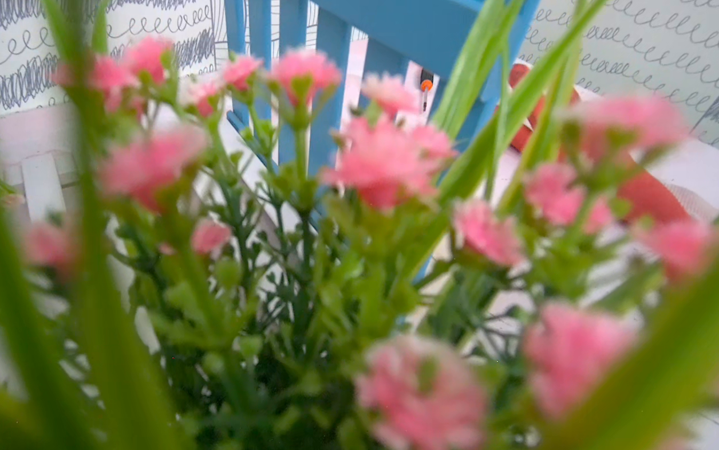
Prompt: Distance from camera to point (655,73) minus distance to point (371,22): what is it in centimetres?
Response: By about 37.3 cm.

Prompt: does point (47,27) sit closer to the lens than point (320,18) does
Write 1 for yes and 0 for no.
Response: 0

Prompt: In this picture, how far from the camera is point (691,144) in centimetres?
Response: Maybe 43.1 cm.

